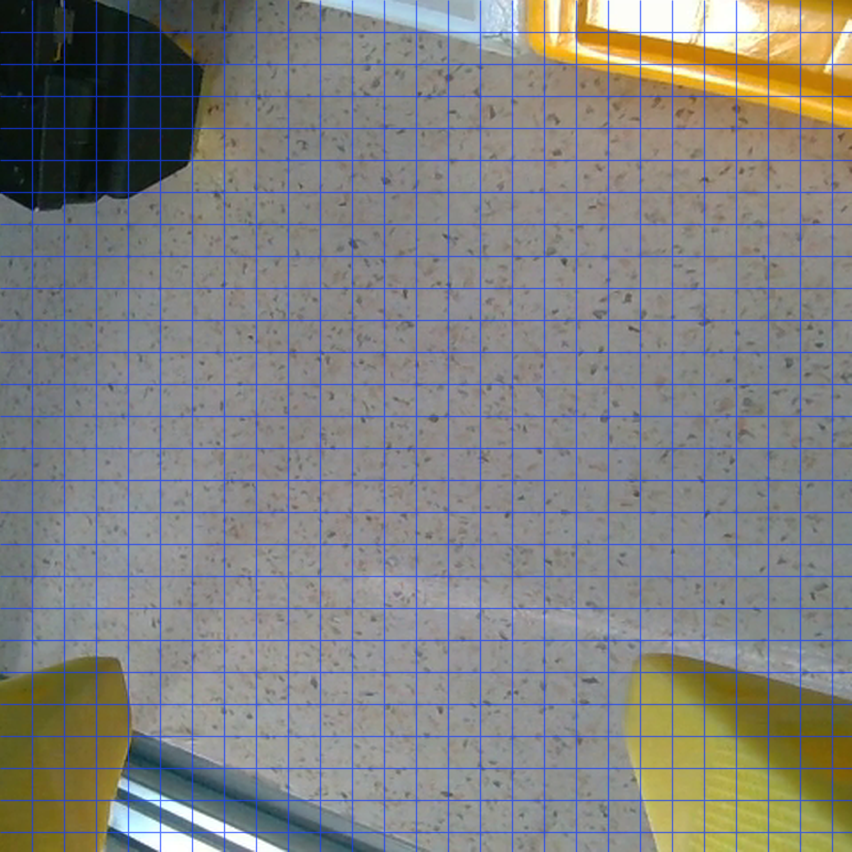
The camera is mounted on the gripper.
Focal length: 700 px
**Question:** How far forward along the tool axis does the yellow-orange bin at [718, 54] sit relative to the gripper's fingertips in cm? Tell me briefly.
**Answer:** 13 centimeters more.

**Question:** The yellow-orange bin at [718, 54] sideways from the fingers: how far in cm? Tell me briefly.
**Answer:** Something like 9 centimeters to the right.

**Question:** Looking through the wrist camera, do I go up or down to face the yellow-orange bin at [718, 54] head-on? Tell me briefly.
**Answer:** Nudge it up.

